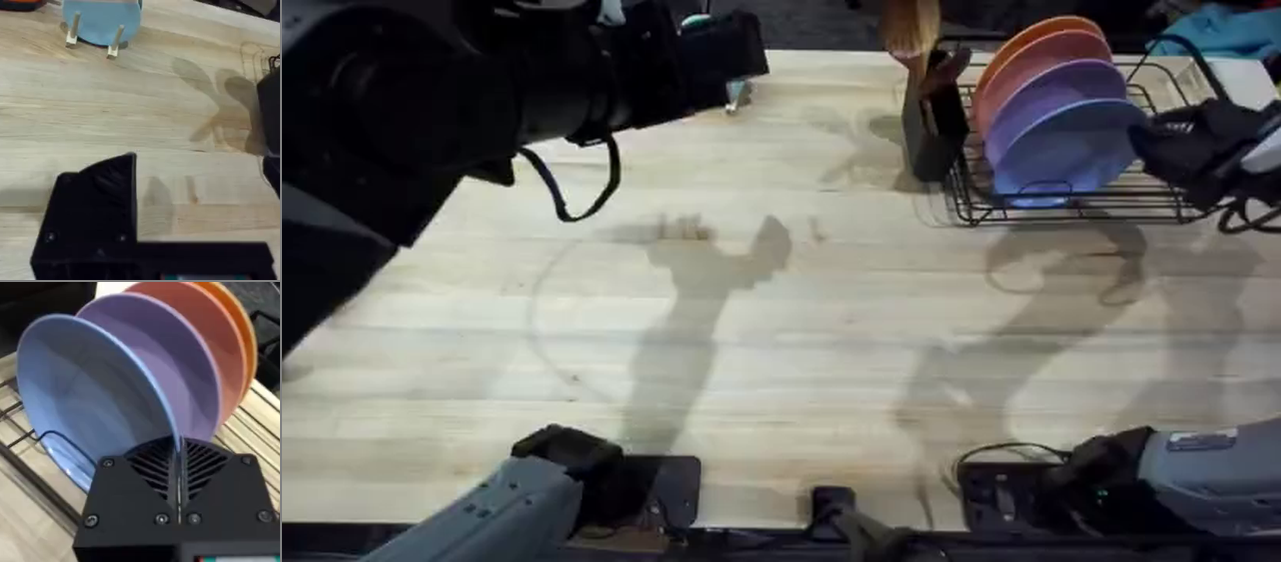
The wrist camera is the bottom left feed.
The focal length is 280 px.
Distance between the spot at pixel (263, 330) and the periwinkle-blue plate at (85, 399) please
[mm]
about 2353 millimetres
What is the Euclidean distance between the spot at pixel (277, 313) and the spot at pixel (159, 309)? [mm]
about 2705 millimetres
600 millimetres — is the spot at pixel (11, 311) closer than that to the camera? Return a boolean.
true
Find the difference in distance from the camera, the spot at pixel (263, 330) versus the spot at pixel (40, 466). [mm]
about 1906 millimetres
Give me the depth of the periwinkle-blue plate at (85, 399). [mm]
about 237 millimetres
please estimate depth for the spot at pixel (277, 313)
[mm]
about 2458 millimetres
